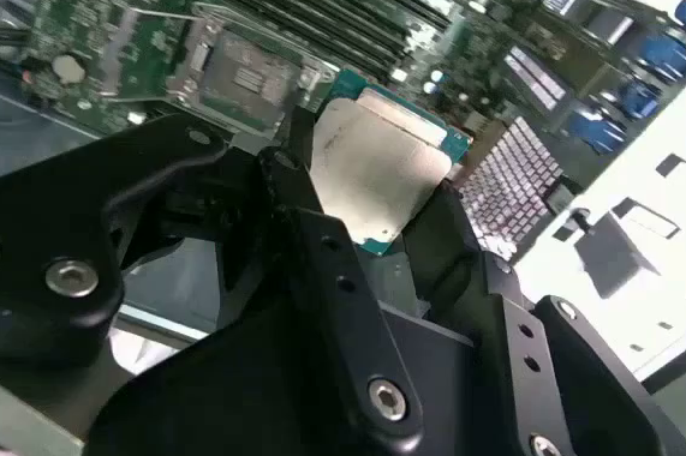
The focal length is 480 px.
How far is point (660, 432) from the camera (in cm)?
8.5
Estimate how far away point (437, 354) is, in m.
0.087
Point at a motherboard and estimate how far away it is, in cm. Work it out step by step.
Location: (227, 15)
Edge pixels: (35, 21), (522, 21)
Size in the image = 522 - 35 = 487 px
True size ~ 32.3 cm
Distance from the camera = focal length * true size / size in the image = 480 * 32.3 / 487 = 31.8 cm
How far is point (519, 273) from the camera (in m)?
0.229
